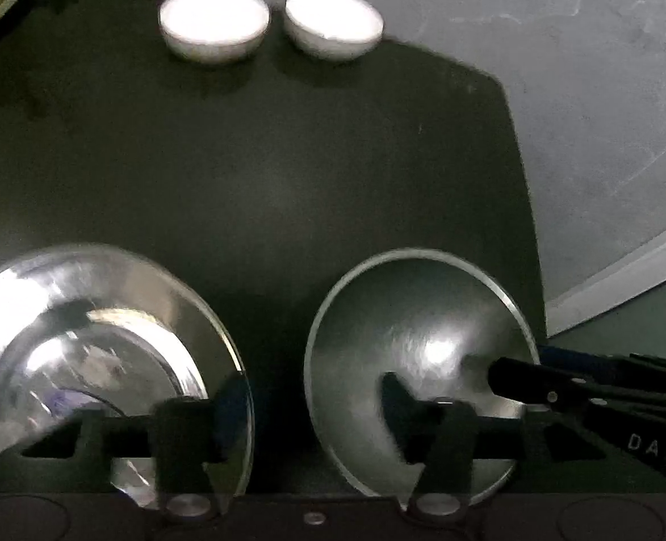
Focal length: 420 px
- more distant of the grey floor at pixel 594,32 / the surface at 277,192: the grey floor at pixel 594,32
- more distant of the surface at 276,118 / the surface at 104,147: the surface at 276,118
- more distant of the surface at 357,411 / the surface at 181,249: the surface at 181,249
